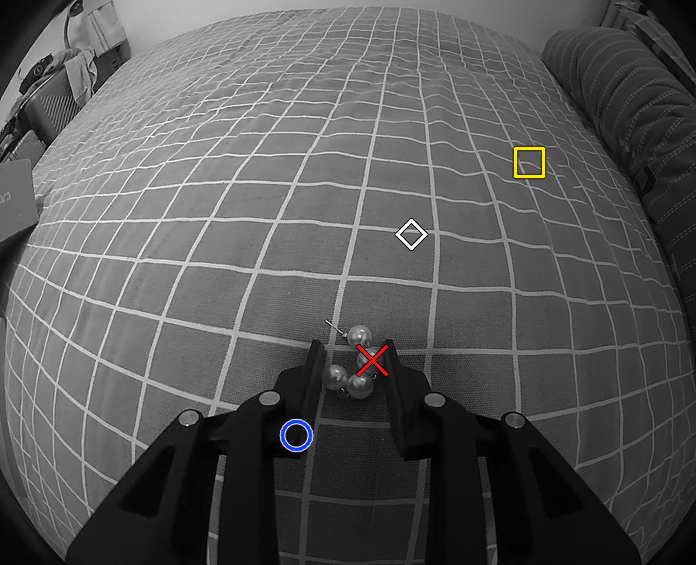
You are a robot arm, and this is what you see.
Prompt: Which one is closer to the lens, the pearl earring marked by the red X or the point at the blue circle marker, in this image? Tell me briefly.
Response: Closer: the point at the blue circle marker

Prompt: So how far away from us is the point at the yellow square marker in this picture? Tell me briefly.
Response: Maybe 215 millimetres.

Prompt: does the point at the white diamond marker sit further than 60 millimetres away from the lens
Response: yep

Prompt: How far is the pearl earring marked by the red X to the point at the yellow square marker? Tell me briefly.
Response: Roughly 255 millimetres in a straight line.

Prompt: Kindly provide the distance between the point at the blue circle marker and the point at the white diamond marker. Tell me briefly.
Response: It comes to 129 millimetres.

